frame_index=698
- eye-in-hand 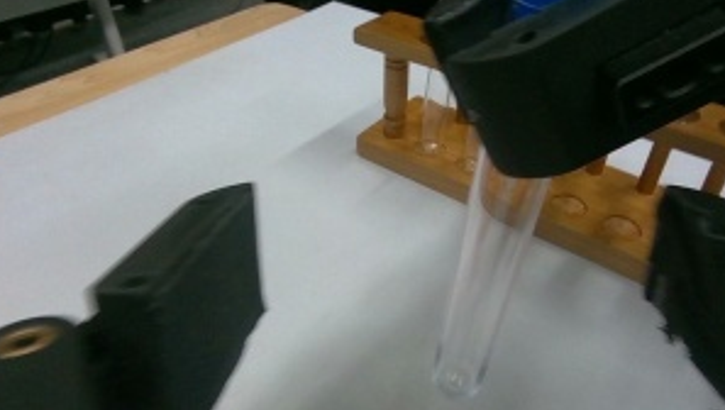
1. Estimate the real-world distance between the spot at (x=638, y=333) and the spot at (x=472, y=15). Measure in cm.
20
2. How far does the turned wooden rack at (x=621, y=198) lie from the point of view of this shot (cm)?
29
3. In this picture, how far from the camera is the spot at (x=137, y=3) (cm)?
216
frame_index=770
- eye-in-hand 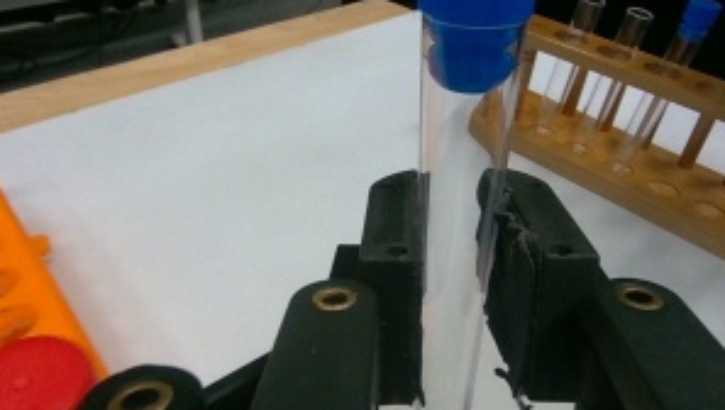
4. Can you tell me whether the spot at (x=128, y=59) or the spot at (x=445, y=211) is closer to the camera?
spot at (x=445, y=211)
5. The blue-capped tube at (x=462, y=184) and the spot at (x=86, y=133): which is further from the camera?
spot at (x=86, y=133)
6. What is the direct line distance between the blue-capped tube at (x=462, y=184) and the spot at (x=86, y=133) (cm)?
36
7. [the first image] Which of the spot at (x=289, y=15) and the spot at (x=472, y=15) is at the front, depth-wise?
spot at (x=472, y=15)
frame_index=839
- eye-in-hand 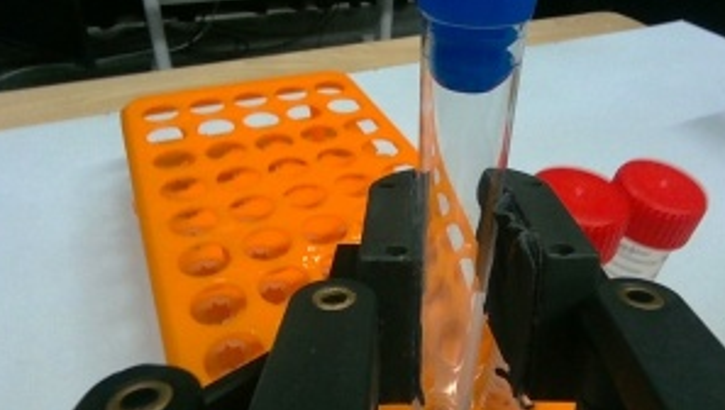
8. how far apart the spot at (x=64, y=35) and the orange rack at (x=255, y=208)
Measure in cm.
154
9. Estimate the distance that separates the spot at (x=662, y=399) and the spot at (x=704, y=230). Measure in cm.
29
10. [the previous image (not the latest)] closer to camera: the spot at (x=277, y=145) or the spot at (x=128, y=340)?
spot at (x=128, y=340)
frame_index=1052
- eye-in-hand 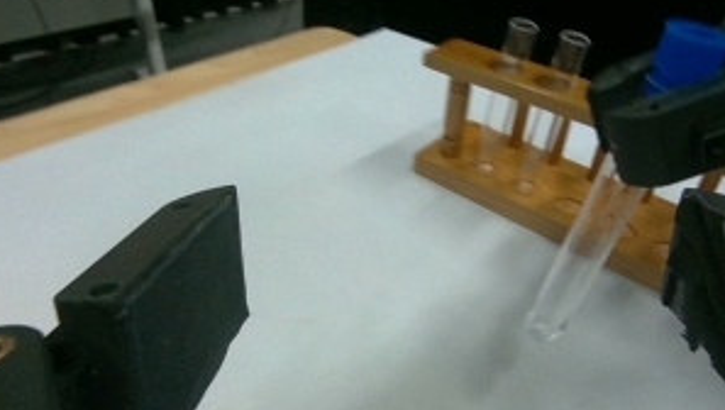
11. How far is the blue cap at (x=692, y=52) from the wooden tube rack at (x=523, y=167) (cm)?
20
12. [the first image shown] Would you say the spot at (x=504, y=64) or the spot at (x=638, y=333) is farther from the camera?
spot at (x=638, y=333)
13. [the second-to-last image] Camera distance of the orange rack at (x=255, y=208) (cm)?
22
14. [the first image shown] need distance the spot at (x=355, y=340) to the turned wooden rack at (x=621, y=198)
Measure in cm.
17
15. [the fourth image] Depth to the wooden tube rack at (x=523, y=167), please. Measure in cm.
33
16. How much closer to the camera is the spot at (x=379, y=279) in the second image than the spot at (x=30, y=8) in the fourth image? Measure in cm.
143
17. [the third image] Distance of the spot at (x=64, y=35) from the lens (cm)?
148
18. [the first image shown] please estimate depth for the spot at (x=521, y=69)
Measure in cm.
7
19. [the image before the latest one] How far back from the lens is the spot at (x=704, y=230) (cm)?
29
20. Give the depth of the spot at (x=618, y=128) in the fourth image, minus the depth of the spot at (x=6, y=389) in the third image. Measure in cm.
-8
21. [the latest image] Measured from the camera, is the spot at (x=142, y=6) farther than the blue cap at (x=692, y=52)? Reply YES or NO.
YES
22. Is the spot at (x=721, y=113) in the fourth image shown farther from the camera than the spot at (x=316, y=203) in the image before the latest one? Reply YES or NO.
NO
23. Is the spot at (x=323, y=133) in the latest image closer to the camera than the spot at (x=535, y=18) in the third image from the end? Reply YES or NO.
NO
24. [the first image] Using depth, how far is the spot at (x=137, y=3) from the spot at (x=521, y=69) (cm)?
240
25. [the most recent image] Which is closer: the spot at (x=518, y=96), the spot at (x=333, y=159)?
spot at (x=518, y=96)
